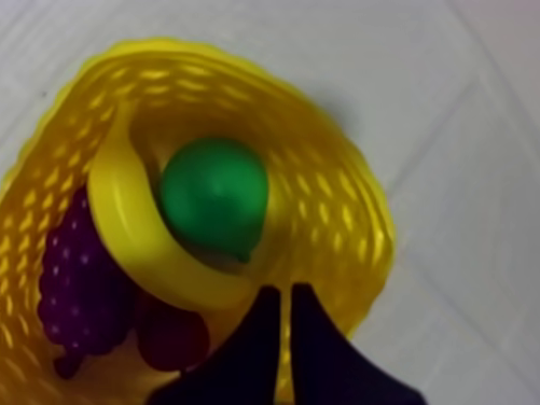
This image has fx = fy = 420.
### The green fruit — how wide is it in reality?
Around 60 mm.

### How far from the camera would you say the yellow basket is?
Around 185 mm.

### What distance is the green fruit from the camera at?
Around 212 mm.

